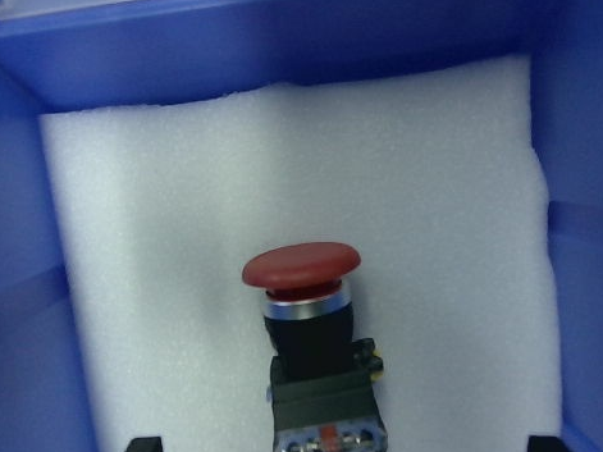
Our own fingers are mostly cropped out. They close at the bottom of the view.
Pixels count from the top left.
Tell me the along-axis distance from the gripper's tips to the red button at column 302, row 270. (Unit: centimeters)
It's 2.3 cm.
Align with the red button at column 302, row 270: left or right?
Left.
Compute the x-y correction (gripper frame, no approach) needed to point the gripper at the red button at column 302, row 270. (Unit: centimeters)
Move the gripper 1.3 cm to the left and 4.5 cm up.
